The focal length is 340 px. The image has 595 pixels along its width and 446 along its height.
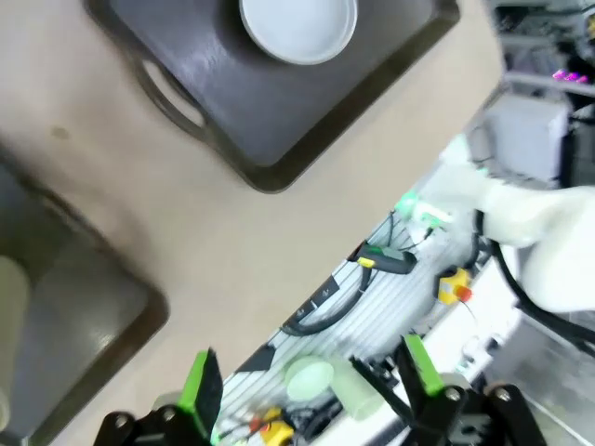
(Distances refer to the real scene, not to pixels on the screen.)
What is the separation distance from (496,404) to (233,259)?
0.327 metres

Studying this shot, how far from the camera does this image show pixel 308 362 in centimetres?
68.0

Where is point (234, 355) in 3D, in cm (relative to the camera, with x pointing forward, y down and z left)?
(43.0, 17.2, 8.3)

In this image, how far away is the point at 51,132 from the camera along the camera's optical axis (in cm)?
24.0

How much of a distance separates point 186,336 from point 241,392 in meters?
0.362

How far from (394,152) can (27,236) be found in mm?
444

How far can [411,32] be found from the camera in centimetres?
37.0

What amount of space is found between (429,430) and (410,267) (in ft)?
2.107

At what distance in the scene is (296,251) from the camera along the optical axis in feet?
1.359

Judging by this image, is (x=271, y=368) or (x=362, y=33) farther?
(x=271, y=368)

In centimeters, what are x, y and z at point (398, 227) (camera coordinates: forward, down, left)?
(70.0, -0.3, -21.9)

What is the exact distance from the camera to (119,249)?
0.311m

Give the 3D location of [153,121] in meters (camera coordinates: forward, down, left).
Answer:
(0.284, -0.100, 0.132)

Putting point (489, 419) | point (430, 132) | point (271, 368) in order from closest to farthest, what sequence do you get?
1. point (489, 419)
2. point (430, 132)
3. point (271, 368)

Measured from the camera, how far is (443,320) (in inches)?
33.20

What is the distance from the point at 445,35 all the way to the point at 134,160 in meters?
0.444

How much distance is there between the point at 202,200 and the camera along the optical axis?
1.100ft

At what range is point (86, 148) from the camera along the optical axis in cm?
26.2

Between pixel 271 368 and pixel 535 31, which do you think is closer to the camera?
pixel 271 368

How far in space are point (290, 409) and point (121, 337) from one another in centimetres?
56.4

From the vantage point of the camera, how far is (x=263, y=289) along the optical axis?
0.413 metres

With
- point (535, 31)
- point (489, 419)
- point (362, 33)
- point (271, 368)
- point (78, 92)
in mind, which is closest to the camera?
point (489, 419)

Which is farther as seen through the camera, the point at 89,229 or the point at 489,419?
the point at 89,229
